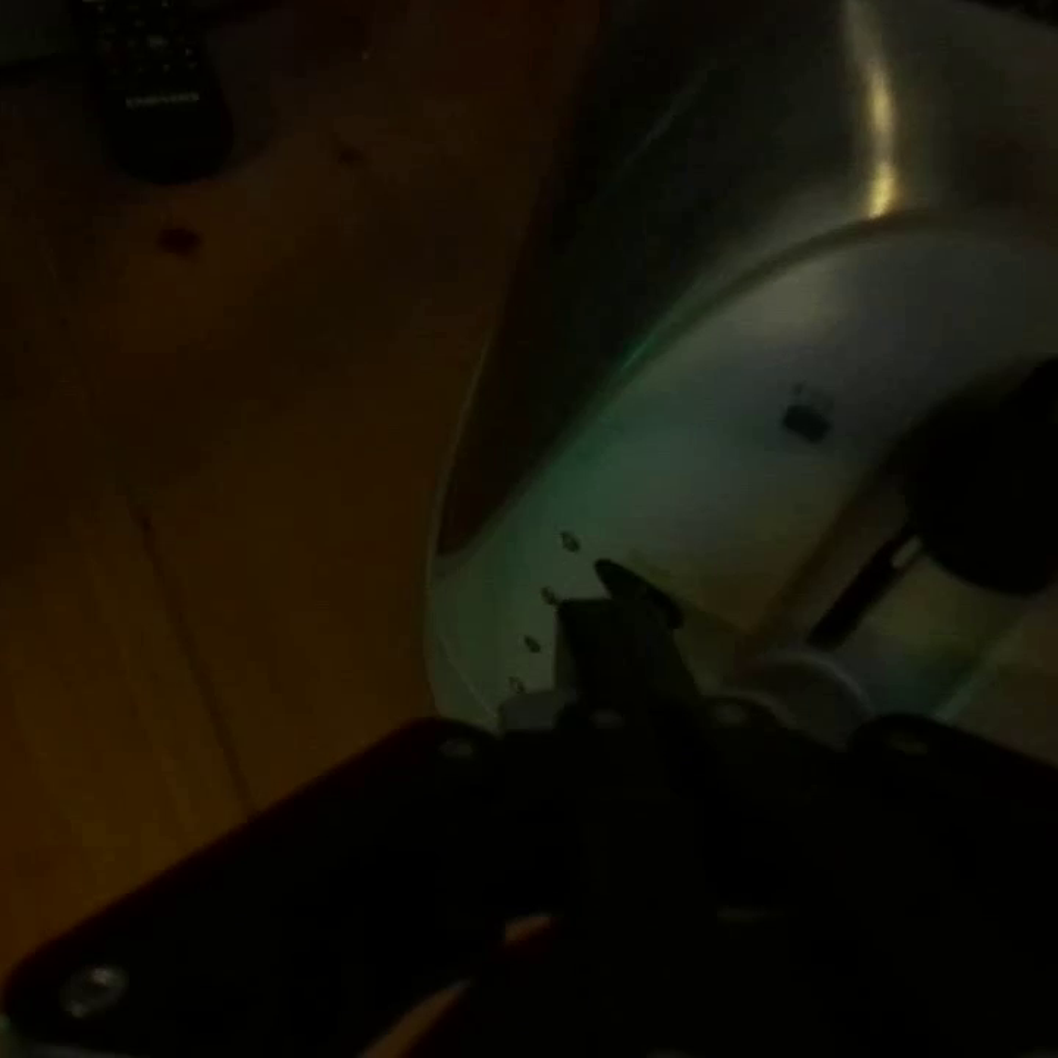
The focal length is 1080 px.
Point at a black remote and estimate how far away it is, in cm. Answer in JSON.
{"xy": [159, 90], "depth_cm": 37.5}
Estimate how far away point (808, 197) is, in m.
0.15
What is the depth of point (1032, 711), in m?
0.17
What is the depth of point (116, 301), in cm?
34.9
